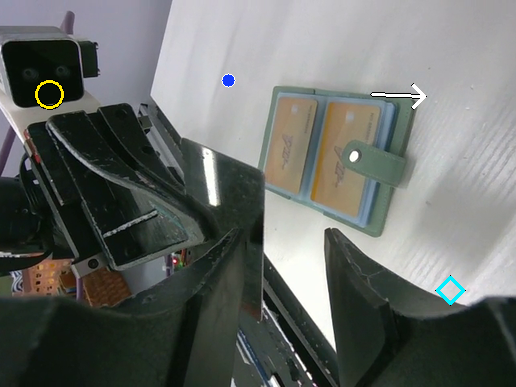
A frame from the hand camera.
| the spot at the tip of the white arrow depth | 9.0 in. |
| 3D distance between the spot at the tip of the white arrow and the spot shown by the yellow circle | 9.8 in. |
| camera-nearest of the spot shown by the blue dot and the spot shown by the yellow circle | The spot shown by the yellow circle. |
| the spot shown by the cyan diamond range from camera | 8.3 in. |
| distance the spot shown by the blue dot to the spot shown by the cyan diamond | 13.5 in. |
